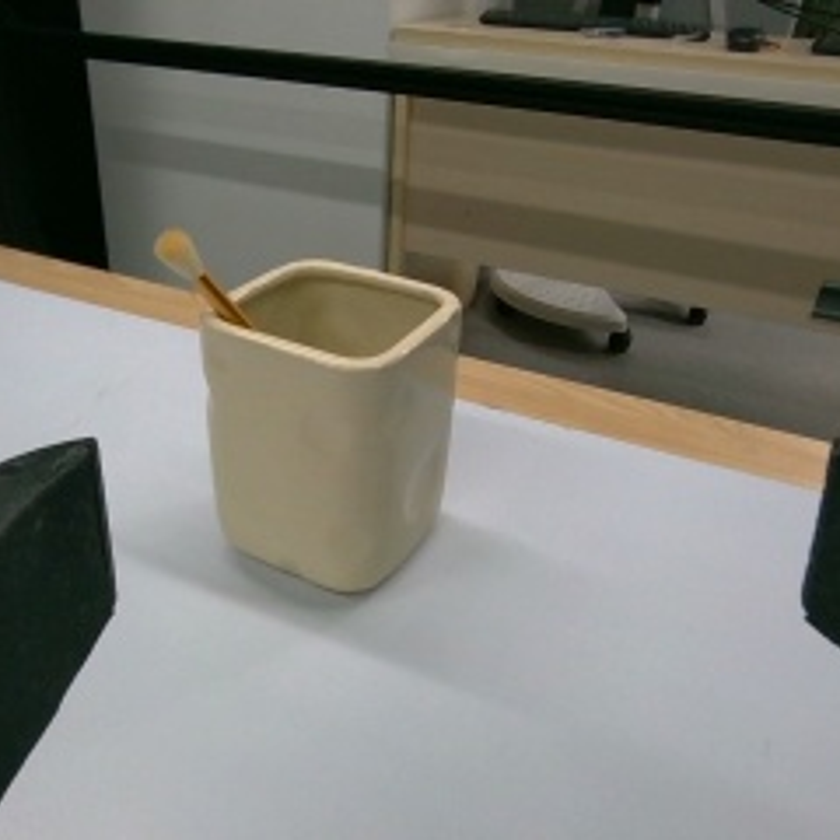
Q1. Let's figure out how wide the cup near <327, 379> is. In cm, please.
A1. Around 9.4 cm across.

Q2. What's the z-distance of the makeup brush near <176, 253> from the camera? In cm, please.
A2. The depth is 25.6 cm.

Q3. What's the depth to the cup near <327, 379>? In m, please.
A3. Maybe 0.250 m.

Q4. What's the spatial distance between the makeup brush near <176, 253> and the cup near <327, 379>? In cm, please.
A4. It's about 6.7 cm.

